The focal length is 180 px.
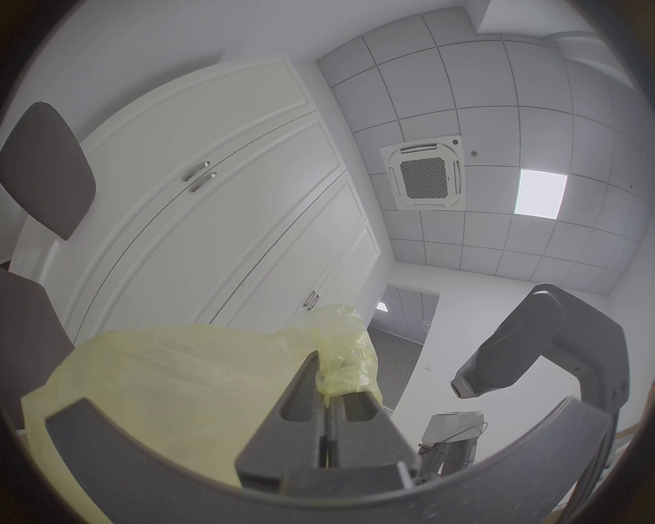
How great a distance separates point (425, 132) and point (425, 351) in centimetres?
262.0

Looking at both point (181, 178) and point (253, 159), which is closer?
point (181, 178)

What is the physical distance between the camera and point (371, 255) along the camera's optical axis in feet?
4.599

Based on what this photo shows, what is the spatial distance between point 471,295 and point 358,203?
2.334 m

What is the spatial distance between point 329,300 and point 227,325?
0.621 metres

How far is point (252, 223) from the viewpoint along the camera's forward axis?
67.7 centimetres

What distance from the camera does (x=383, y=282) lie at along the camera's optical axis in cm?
303.7

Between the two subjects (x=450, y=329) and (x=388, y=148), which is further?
(x=450, y=329)

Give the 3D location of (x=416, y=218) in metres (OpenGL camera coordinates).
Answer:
(1.265, 0.621, -2.301)

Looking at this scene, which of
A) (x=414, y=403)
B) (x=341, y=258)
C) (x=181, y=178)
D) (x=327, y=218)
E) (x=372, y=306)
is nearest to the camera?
(x=181, y=178)

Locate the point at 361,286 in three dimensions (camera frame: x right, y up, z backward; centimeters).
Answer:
(27.5, -18.2, -136.2)

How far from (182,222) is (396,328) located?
22.046 feet

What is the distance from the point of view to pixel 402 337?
252.44 inches

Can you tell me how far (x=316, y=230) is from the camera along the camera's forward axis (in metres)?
0.937

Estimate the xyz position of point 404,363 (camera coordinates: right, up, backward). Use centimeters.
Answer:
(292.3, -376.7, -575.8)

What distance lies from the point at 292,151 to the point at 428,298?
3.912 m

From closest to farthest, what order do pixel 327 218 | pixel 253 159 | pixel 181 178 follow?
pixel 181 178 → pixel 253 159 → pixel 327 218

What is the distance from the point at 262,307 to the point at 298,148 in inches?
30.46

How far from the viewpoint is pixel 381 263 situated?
2.824 meters

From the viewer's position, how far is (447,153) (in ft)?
4.520

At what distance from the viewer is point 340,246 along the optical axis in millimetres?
1109

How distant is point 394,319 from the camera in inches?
214.20
